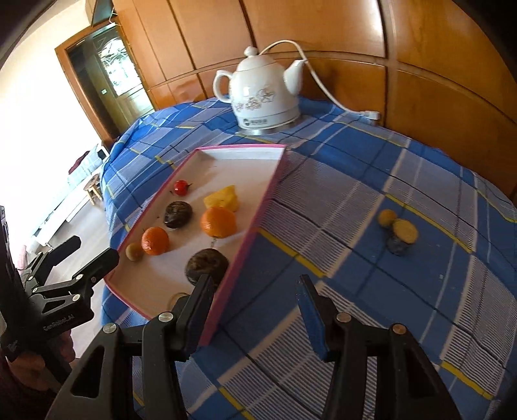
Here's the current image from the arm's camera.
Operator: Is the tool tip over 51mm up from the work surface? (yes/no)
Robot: Yes.
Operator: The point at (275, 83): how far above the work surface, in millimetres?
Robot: It's 103mm up.
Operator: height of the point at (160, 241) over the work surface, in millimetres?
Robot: It's 20mm up.
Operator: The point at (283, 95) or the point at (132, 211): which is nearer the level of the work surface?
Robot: The point at (132, 211) is lower.
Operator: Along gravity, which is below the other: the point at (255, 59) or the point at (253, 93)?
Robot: The point at (253, 93) is lower.
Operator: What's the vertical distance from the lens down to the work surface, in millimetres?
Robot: It's 193mm up.
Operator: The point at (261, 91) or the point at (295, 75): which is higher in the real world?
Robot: It's the point at (295, 75).
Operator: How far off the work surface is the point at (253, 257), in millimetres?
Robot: It's 0mm up.
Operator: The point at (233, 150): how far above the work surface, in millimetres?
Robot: Its height is 18mm.
